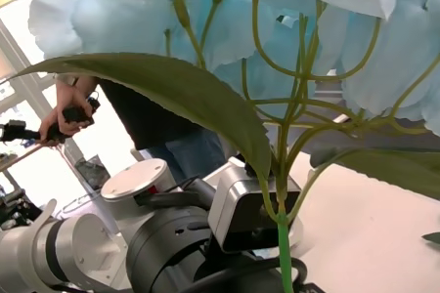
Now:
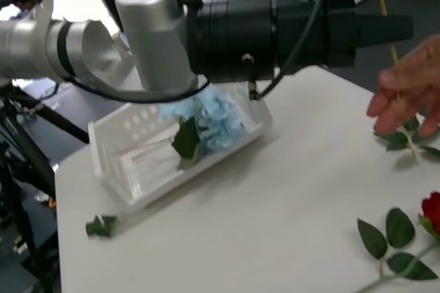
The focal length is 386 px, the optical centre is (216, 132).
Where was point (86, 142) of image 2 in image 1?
hidden
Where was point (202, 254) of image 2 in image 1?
out of view
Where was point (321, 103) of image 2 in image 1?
[355, 205]
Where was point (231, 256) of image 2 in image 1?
out of view
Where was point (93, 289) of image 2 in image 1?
out of view
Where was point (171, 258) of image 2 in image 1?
out of view
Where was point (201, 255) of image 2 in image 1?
out of view
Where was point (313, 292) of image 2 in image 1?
out of view
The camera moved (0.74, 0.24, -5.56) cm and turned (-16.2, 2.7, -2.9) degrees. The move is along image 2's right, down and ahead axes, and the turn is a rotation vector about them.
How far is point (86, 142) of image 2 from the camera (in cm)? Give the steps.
In image 1: hidden, so can't triangulate
Estimated depth ≈ 146.5 cm
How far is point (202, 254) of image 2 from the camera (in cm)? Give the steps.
In image 1: out of view, so can't triangulate
Estimated depth ≈ 65.4 cm
